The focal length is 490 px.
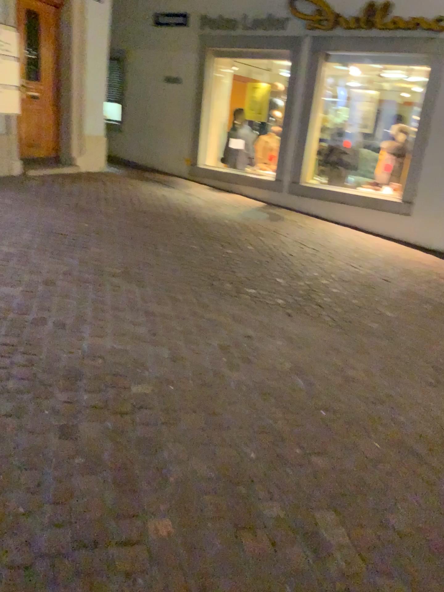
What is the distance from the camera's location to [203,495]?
179cm

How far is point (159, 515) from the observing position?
1650 millimetres

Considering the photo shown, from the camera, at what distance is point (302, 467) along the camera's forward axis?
2.07 m

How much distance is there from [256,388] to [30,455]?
4.00ft

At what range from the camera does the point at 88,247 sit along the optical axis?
4.21 meters

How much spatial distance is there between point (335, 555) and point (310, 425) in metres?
0.76

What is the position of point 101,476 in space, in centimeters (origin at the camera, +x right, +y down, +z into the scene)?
(-43, 67, 175)

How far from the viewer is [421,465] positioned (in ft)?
7.54

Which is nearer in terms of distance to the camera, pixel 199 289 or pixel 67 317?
pixel 67 317

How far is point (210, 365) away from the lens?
2.74 meters

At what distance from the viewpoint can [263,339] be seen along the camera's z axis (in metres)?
3.22

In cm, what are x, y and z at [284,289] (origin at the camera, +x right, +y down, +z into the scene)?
(56, 0, 433)

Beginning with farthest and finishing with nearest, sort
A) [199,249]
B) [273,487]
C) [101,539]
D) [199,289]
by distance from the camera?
[199,249] > [199,289] > [273,487] > [101,539]

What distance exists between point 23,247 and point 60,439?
234 cm

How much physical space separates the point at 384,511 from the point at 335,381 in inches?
39.7

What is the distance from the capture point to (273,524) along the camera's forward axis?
1.73 metres

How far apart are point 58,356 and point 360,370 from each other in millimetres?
1844

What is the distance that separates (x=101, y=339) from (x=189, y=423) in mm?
813

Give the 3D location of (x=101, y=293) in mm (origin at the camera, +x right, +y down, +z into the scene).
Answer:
(-812, 28, 3334)

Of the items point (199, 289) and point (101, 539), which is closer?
point (101, 539)

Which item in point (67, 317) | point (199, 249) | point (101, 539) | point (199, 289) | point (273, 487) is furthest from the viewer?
point (199, 249)

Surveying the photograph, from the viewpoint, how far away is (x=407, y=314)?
4.51m

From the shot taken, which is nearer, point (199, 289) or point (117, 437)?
point (117, 437)
